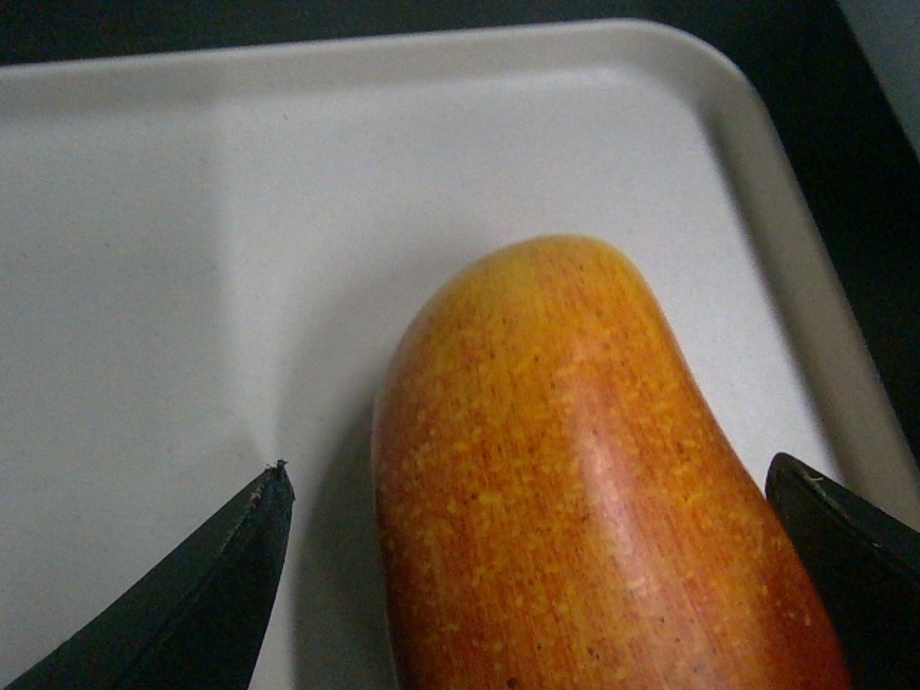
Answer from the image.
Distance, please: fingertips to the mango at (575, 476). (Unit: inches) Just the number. 1.3
